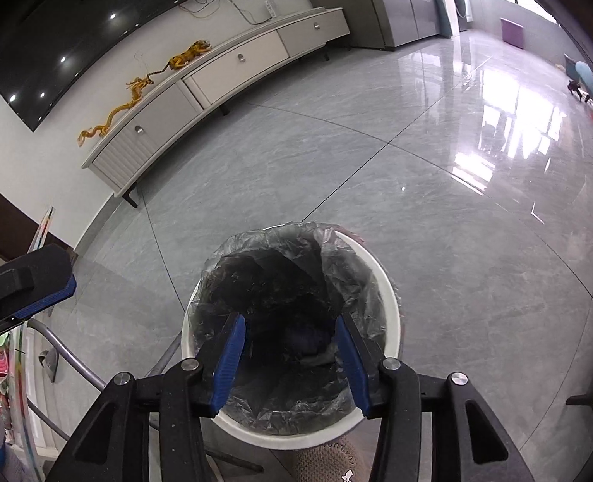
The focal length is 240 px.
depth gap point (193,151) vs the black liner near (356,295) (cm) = 90.6
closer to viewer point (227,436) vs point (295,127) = point (227,436)
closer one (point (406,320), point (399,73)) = point (406,320)
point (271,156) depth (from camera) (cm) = 83.9
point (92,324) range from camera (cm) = 76.7
